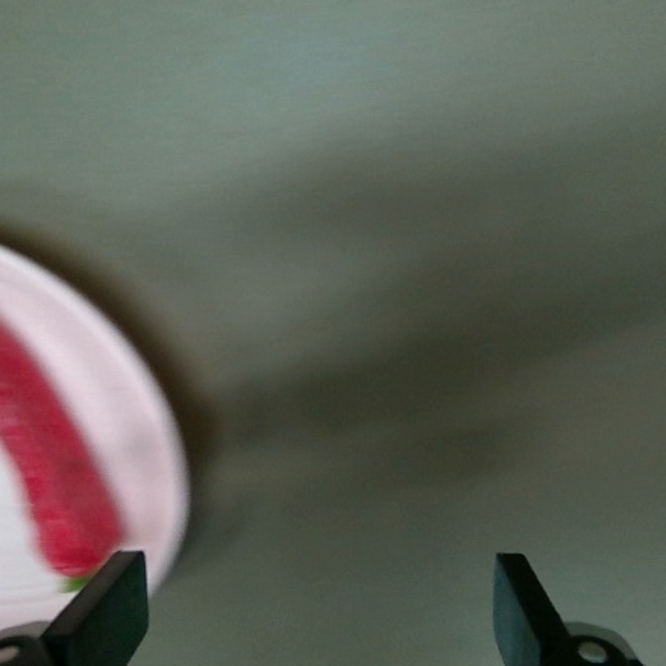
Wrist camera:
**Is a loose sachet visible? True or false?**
false

**how far do the fingers have to go forward to get to the red chili
No need to be exact.**
0.06 m

